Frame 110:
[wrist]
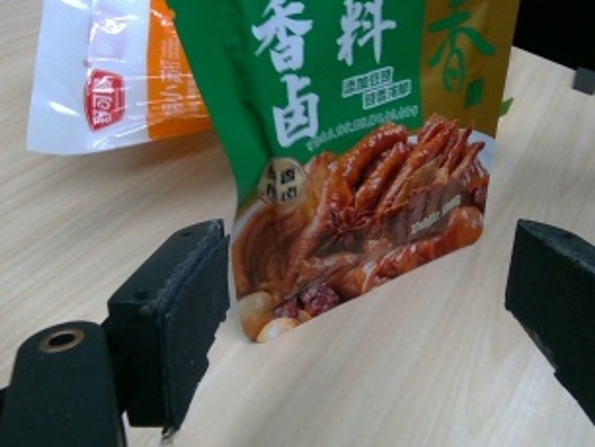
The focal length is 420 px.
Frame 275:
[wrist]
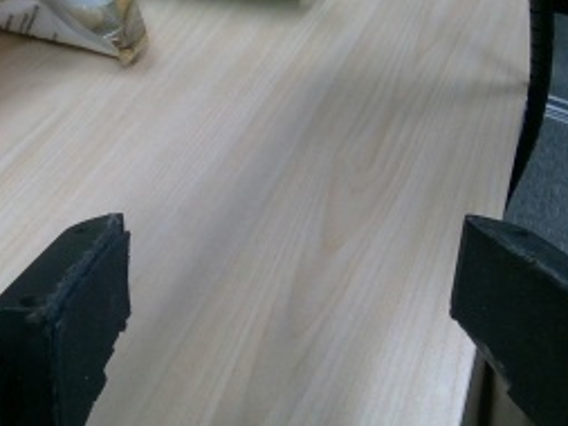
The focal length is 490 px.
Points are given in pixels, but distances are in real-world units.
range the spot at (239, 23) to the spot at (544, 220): 0.964 metres
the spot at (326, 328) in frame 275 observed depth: 0.196 metres
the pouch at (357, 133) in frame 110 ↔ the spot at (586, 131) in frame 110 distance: 0.283 metres
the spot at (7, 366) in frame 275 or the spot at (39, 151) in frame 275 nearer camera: the spot at (7, 366) in frame 275
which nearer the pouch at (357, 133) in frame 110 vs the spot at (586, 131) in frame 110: the pouch at (357, 133) in frame 110
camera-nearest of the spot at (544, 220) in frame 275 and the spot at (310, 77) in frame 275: the spot at (310, 77) in frame 275
